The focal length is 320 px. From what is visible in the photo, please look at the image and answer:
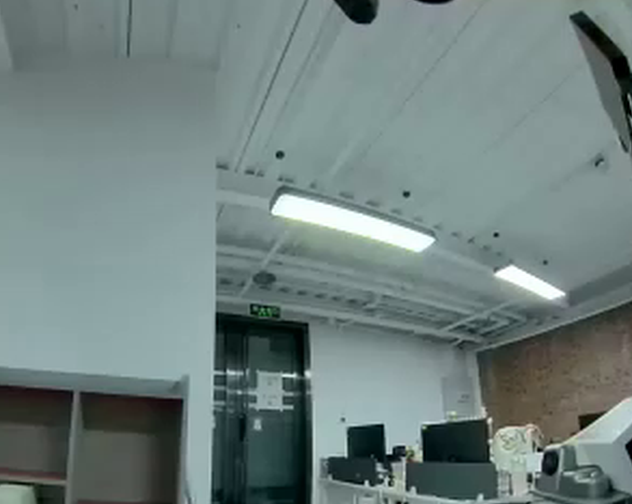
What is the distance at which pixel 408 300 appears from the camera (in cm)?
447.8

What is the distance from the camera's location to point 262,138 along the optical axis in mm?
2152

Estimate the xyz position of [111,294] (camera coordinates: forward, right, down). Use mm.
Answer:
(781, -557, 90)

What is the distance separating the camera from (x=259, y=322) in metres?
4.104

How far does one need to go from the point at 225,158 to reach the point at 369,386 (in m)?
3.583

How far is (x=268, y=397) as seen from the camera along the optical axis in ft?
11.971

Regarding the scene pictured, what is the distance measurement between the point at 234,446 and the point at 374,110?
335.5 cm

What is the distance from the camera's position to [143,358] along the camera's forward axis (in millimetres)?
733

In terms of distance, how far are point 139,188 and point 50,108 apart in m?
0.591

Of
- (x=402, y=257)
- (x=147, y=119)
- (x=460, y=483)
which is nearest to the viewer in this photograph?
(x=147, y=119)

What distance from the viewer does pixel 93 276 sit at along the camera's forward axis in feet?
2.566

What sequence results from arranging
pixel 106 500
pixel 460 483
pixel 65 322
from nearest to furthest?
pixel 106 500
pixel 65 322
pixel 460 483

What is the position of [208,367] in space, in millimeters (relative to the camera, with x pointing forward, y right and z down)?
(815, -282, 308)

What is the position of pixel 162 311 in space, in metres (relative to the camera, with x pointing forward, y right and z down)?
(0.833, -0.419, 0.151)

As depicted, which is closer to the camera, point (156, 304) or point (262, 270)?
point (156, 304)

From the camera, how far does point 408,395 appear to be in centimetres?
474.3

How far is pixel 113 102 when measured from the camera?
120.9 cm

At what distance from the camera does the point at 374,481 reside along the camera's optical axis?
270.8 cm

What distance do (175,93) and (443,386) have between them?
17.967ft

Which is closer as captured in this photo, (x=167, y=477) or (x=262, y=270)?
(x=167, y=477)

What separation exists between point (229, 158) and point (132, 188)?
128.7 cm

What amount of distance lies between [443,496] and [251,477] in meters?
2.084

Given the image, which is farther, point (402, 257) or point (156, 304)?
point (402, 257)
